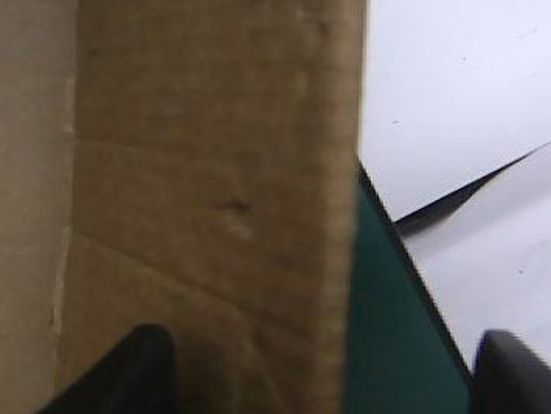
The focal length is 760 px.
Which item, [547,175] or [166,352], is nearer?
[166,352]

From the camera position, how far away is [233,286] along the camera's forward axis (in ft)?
0.381

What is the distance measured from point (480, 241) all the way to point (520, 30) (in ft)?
0.261

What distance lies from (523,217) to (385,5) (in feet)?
0.318

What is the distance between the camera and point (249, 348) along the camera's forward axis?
0.112m

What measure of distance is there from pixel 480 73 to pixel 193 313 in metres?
0.182

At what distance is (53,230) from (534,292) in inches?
7.17

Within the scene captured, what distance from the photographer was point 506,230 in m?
0.289

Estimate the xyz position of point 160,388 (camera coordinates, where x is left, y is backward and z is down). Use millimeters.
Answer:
(16, -112, 26)

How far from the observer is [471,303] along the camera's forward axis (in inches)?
11.38

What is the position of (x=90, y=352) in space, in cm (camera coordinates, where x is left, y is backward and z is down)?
(4.2, -17.9, 3.3)

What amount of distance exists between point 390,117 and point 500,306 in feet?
0.281

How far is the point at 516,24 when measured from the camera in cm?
27.2

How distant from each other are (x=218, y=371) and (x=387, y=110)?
16.9 cm

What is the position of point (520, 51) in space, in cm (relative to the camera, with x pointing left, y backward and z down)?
(-8.9, -27.4, -5.7)

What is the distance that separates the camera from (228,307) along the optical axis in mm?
117

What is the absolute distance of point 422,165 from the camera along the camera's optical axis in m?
0.277

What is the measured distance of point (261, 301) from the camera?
4.30 inches

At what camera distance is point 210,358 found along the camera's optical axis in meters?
0.122
